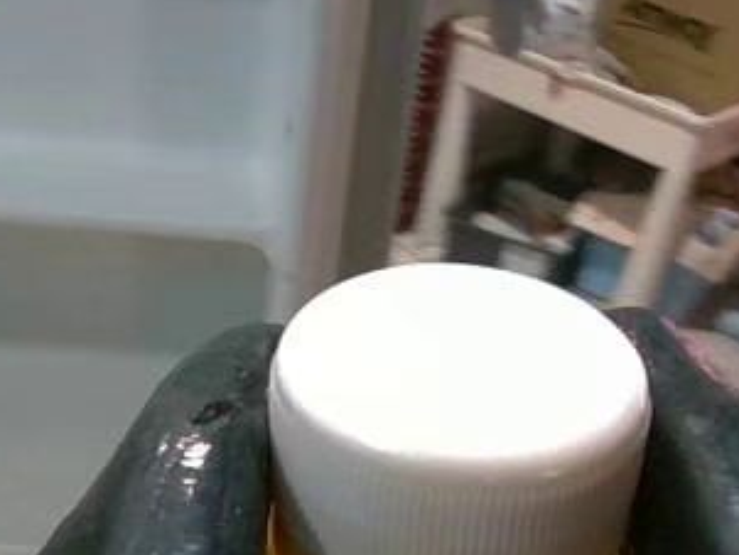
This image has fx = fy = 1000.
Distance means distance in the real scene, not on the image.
The vector from the point at <514, 477> to the point at <67, 531> has a length of 3 centimeters.
Measured from the camera, the closer of the point at <352, 153> and the point at <349, 291> is the point at <349, 291>.
Comparing the point at <514, 477> with the point at <6, 315>, the object at greater depth is the point at <6, 315>.
distance from the point at <349, 291> to the point at <352, 153> is roughly 43 centimeters
The Euclidean distance from the point at <470, 489> to the point at <6, 315> measures 54 centimeters.
